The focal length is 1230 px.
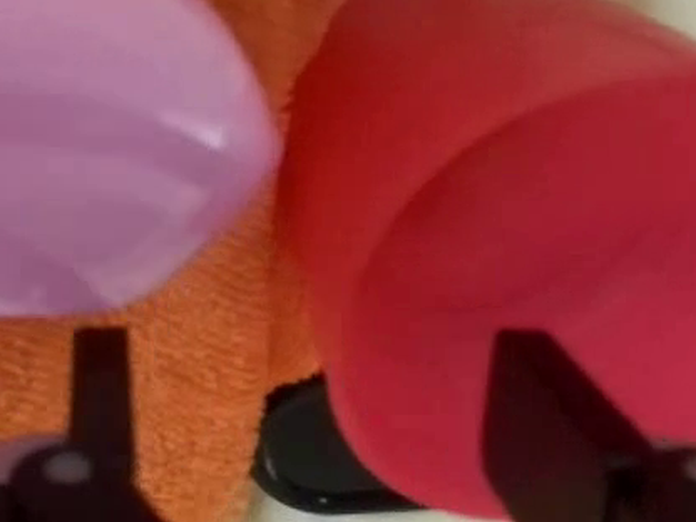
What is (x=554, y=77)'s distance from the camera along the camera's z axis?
165 millimetres

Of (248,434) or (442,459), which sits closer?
(442,459)

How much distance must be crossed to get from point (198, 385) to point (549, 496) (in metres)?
0.070

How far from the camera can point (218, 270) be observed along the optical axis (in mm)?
192

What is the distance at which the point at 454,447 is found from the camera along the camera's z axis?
0.621 ft

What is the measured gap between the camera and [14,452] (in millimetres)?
135

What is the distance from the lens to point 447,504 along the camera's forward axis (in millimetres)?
193

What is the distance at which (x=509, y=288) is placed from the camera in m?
0.181

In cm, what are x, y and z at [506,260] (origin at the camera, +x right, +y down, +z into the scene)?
(2.1, 0.0, 17.8)

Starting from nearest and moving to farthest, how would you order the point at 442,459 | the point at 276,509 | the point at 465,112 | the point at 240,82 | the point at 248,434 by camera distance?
the point at 240,82
the point at 465,112
the point at 442,459
the point at 248,434
the point at 276,509

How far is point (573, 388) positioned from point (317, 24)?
0.226 ft

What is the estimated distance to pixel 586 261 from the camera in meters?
0.181

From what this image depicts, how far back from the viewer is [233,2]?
6.46 inches

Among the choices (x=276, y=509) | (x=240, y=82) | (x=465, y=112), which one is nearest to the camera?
(x=240, y=82)

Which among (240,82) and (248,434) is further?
(248,434)

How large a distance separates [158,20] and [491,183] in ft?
0.184

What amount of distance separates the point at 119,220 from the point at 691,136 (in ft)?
0.257

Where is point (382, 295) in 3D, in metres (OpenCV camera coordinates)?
(0.004, 0.005, 0.173)

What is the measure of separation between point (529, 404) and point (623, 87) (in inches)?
1.62

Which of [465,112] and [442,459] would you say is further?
[442,459]

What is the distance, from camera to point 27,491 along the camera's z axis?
116mm

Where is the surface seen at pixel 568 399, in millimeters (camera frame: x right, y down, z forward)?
(25, 16, 151)

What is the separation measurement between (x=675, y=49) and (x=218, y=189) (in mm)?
64
